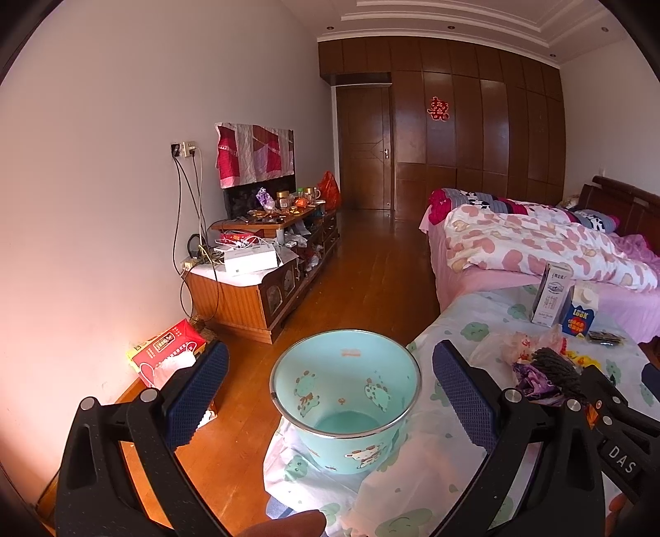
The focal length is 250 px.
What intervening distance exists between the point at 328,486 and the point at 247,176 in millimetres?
1507

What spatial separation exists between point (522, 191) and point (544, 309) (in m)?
3.486

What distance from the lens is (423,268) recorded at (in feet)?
6.778

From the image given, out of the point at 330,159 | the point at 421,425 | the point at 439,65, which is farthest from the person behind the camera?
the point at 330,159

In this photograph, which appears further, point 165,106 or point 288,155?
point 288,155

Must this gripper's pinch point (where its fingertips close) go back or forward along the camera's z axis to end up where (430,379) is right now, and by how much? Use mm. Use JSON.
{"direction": "forward", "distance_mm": 192}

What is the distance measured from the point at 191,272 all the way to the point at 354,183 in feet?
11.080

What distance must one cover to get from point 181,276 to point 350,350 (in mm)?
1142

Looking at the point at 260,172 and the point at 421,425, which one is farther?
the point at 260,172

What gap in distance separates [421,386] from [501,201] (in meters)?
2.034

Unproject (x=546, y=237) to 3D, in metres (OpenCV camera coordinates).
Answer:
(1.115, -0.177, 0.954)

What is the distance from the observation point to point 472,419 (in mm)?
70

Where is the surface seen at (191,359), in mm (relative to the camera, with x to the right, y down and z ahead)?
(-543, 342, 849)

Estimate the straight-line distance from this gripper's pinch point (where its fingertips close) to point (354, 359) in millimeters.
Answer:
342

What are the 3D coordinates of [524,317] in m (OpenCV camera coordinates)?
(0.418, 0.097, 0.424)

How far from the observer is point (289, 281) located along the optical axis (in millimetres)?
1456

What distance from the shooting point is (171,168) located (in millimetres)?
1044

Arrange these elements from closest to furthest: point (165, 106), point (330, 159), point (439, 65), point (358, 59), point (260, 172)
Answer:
1. point (165, 106)
2. point (260, 172)
3. point (439, 65)
4. point (358, 59)
5. point (330, 159)

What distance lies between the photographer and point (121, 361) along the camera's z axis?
0.811 m

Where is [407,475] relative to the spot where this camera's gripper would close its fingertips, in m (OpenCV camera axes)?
(0.094, 0.213, 0.096)

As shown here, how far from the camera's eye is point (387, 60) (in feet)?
8.244

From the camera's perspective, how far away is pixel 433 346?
383 millimetres

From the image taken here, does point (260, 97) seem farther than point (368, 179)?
No

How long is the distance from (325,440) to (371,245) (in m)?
2.399

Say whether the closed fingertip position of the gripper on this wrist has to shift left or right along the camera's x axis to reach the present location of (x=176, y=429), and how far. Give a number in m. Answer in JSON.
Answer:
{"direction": "left", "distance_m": 0.051}

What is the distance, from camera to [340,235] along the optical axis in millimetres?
2875

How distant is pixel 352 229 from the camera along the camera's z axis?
305.8 centimetres
